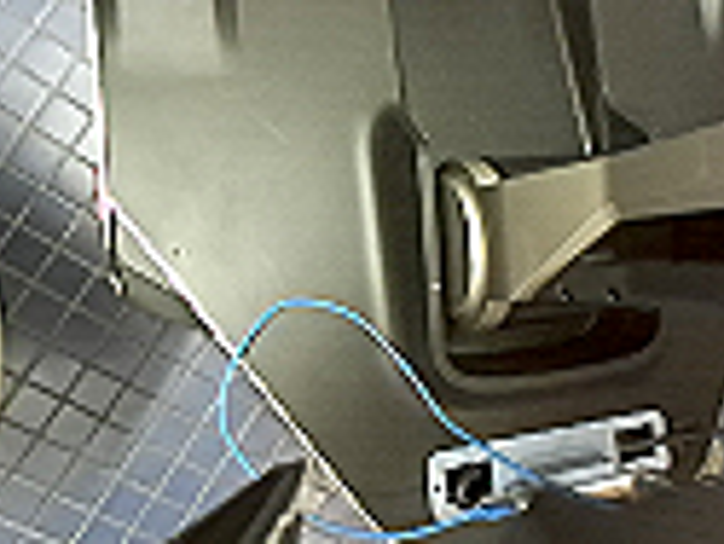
Query: Depth of the point at (141, 471) from the viewer?
Result: Approx. 26.1 inches
Query: Compute the depth of the point at (564, 460) in camera coordinates.
Result: Approx. 16.5 inches
Query: What's the distance from my viewpoint to the point at (49, 83)?
Result: Approx. 24.4 inches
Query: Please report the distance between the lens and the point at (570, 460).
Result: Approx. 16.5 inches
Query: How far does the camera sit from the point at (286, 26)?
Result: Approx. 15.7 inches
Query: Not the pixel distance, the real one: how far is the point at (286, 26) from the point at (535, 130)?
Result: Approx. 9.2 inches
